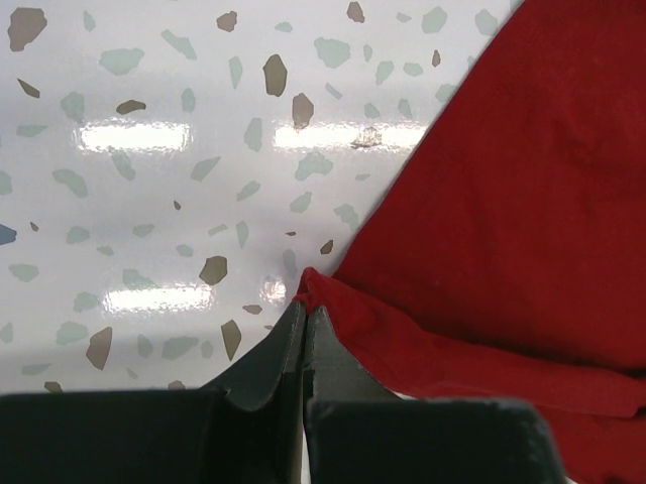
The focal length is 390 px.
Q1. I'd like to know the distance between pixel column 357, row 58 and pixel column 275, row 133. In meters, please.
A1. 0.060

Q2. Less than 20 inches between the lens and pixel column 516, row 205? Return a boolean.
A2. True

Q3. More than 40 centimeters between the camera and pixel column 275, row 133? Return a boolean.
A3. False

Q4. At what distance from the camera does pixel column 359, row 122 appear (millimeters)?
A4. 222

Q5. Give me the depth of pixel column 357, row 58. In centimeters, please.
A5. 21.3

